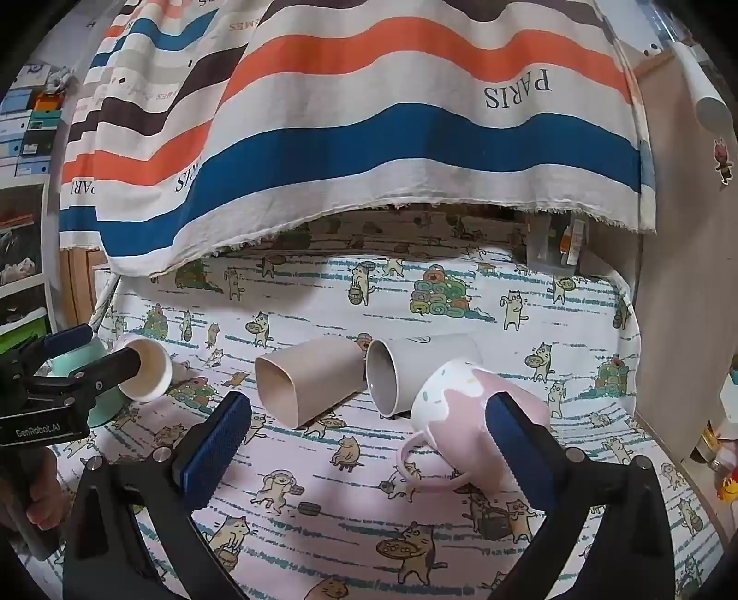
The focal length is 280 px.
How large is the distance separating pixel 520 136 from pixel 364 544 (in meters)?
0.445

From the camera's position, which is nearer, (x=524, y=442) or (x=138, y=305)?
(x=524, y=442)

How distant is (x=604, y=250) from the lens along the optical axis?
0.341 m

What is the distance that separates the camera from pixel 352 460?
22.0 cm

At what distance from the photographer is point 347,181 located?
30.4 centimetres

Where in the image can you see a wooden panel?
(678, 277)

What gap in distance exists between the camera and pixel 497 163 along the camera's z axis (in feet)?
1.016

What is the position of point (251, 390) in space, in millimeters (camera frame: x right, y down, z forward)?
(-144, 97, 317)

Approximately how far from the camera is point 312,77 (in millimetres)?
244

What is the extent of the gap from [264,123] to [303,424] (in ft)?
1.040

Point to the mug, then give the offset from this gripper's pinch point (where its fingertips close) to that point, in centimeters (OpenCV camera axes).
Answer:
(465, 405), offset (6.8, 3.0, 5.6)

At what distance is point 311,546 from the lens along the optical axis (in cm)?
13.4

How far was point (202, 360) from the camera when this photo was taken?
37.6 cm

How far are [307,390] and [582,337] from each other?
14.00 inches

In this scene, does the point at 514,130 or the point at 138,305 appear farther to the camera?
the point at 138,305

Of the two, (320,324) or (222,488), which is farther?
(320,324)

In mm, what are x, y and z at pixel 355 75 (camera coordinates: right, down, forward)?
(-16, -283, 252)

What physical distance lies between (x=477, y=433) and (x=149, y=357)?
37.4 centimetres

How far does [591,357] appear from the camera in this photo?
0.308 meters
